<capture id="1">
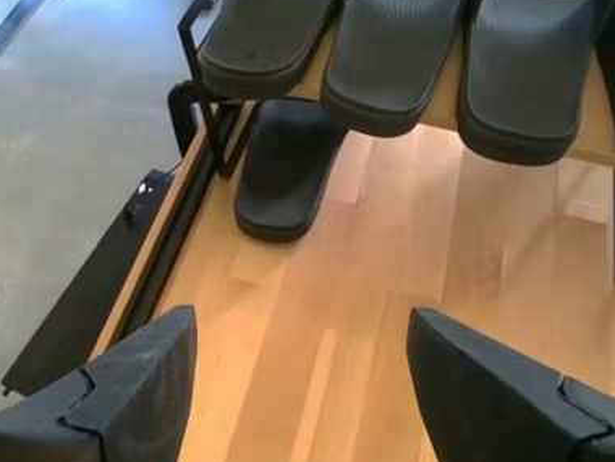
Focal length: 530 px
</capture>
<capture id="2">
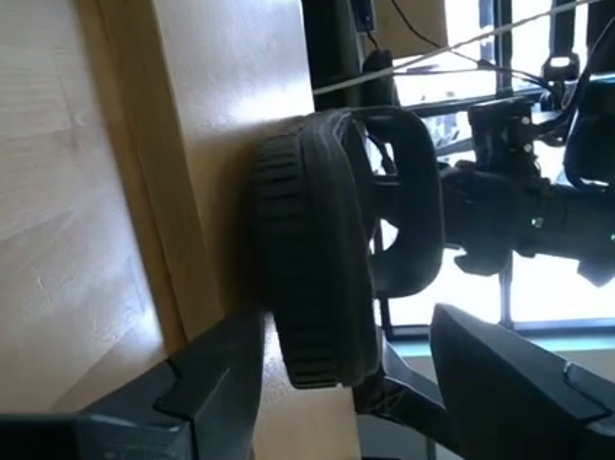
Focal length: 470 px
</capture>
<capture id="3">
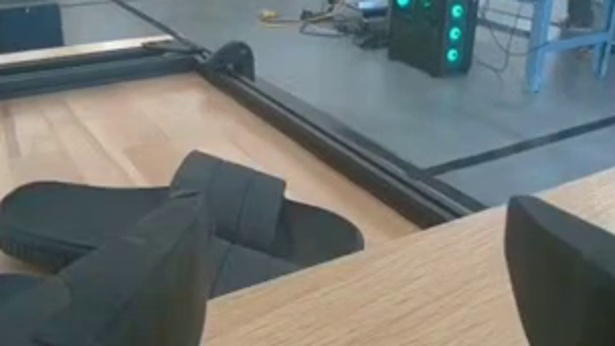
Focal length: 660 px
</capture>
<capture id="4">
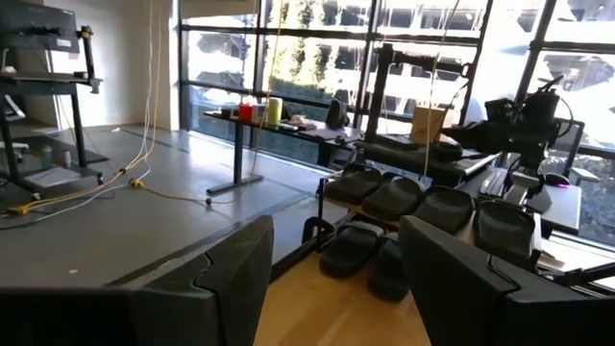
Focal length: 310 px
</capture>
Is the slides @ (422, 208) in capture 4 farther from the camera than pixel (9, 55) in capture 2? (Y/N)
Y.
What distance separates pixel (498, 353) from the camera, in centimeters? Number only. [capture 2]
7.8
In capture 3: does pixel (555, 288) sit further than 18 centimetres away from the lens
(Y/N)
N.
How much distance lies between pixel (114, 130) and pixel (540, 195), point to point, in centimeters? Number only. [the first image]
144.5
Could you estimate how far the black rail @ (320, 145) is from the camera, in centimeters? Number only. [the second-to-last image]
58.7
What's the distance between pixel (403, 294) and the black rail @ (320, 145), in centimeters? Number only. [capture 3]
42.6
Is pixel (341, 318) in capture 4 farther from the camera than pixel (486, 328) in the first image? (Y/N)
Y.
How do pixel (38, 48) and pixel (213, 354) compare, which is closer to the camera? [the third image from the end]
pixel (213, 354)
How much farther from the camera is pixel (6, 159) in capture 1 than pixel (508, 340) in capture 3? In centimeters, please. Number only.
143.4
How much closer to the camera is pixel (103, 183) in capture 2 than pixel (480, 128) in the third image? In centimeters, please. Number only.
265.5
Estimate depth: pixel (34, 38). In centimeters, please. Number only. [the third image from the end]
26.2
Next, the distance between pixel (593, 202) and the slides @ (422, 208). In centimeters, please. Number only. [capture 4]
317.9
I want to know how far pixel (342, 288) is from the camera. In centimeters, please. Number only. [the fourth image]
61.8
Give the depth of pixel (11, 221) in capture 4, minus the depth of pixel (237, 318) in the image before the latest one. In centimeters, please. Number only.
204.4
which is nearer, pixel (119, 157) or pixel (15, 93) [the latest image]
pixel (15, 93)
